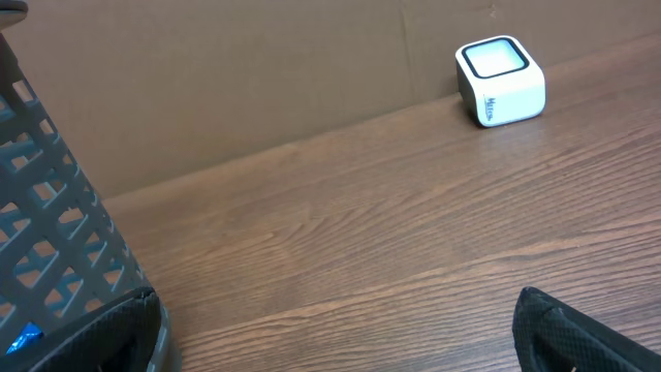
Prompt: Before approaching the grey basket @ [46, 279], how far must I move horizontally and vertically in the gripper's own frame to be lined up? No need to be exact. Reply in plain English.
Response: Aligning the claw with the grey basket @ [46, 279] in the end effector's frame takes 0.15m to the left and 0.05m down.

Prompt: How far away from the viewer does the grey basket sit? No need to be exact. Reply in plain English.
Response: Relative to the camera, the grey basket sits at a depth of 0.17m.

